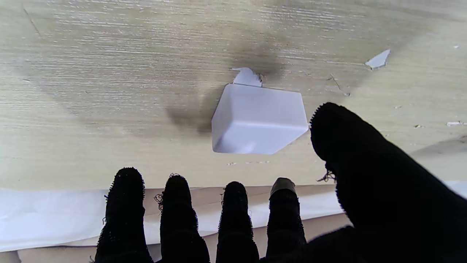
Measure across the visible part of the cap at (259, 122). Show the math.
Physical size ≈ 5.3 cm
Opposite edges: (258, 154), (261, 86)
Size in pixels = √((261 − 258)² + (154 − 86)²) = 68 px
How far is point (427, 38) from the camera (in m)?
0.106
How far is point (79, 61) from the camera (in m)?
0.114
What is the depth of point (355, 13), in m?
0.093
